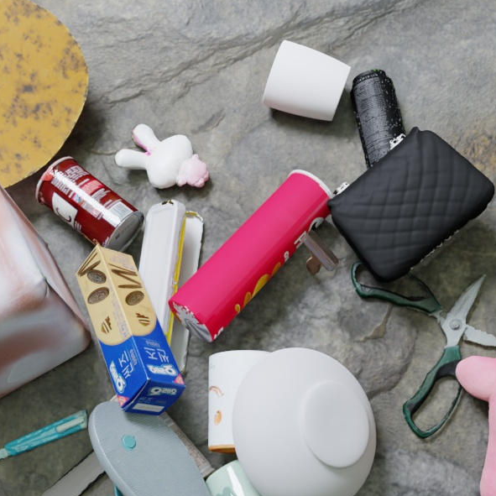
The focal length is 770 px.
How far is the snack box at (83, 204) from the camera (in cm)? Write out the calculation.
Opposite edges: (45, 171), (133, 240)
True size across the view ≈ 13.8 cm
Apparent size = sqrt((133 - 45)^2 + (240 - 171)^2) = 112 px
Depth = focal length * true size / apparent size = 770 * 13.8 / 112 = 94.9 cm
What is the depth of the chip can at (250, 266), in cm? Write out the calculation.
Opposite edges: (321, 180), (186, 326)
True size across the view ≈ 22.9 cm
Apparent size = sqrt((321 - 186)^2 + (326 - 180)^2) = 199 px
Depth = focal length * true size / apparent size = 770 * 22.9 / 199 = 88.6 cm
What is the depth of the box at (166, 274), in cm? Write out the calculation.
Opposite edges: (196, 212), (176, 364)
True size across the view ≈ 18.4 cm
Apparent size = sqrt((196 - 176)^2 + (364 - 212)^2) = 153 px
Depth = focal length * true size / apparent size = 770 * 18.4 / 153 = 92.6 cm
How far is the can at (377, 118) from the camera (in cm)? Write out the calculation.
Opposite edges: (367, 70), (387, 153)
True size across the view ≈ 10.3 cm
Apparent size = sqrt((387 - 367)^2 + (153 - 70)^2) = 85 px
Depth = focal length * true size / apparent size = 770 * 10.3 / 85 = 93.3 cm
